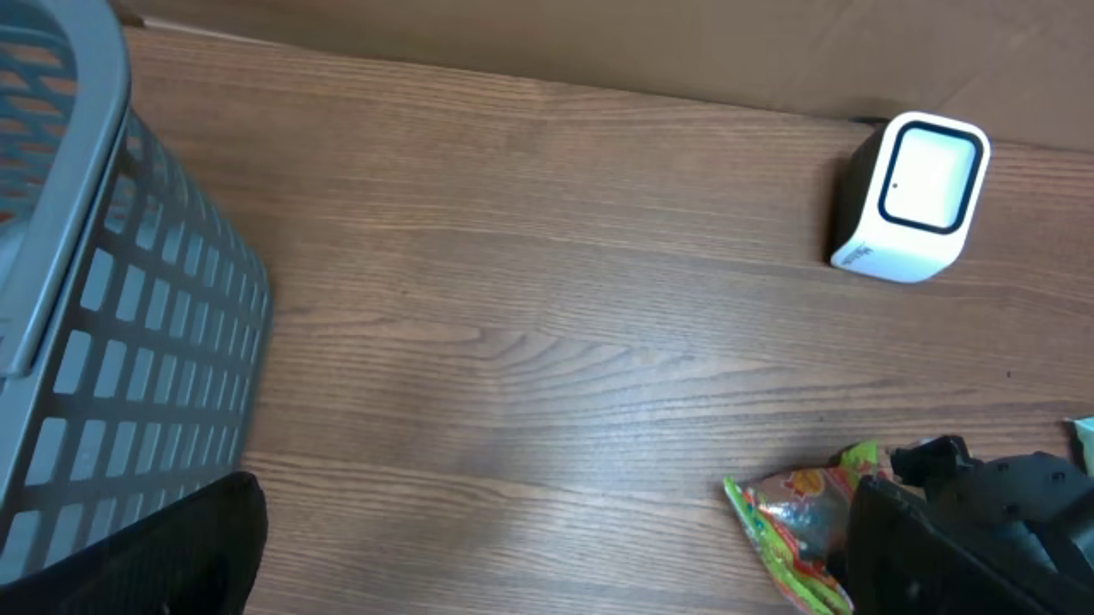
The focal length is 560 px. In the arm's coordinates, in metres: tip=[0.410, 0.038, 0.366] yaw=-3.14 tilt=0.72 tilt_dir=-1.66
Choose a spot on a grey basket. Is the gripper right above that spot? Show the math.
Grey basket: at (134, 287)
Spot straight below the gripper: (513, 468)
Gap right in the image ≈ -0.194 m
Gap up in the image ≈ 0.087 m
Image right, in the arm's axes = (cos(yaw), sin(yaw)) = (cos(-3.14), sin(-3.14)) = (-1.000, -0.002)
Image up, in the arm's axes = (-sin(yaw), cos(yaw)) = (0.002, -1.000)
Move = gap right × image right + gap up × image up = -0.194 × (-1.000, -0.002) + 0.087 × (0.002, -1.000) = (0.194, -0.087) m
Goal = tip + move = (0.410, 0.038) + (0.194, -0.087) = (0.604, -0.049) m
Length of the move = √(0.194² + (-0.087)²) = 0.213 m
Lined up (within 0.02 m)? 0.213 ≥ 0.02, so no
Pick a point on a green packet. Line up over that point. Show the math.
Green packet: at (792, 506)
Spot straight below the gripper: (513, 468)
Gap right in the image ≈ 0.215 m
Gap up in the image ≈ -0.027 m
Image right, in the arm's axes = (cos(yaw), sin(yaw)) = (cos(-3.14), sin(-3.14)) = (-1.000, -0.002)
Image up, in the arm's axes = (-sin(yaw), cos(yaw)) = (0.002, -1.000)
Move = gap right × image right + gap up × image up = 0.215 × (-1.000, -0.002) + (-0.027) × (0.002, -1.000) = (-0.215, 0.027) m
Goal = tip + move = (0.410, 0.038) + (-0.215, 0.027) = (0.195, 0.065) m
Length of the move = √((-0.215)² + 0.027²) = 0.217 m
Lined up already (within 0.02 m)? 0.217 ≥ 0.02, so no
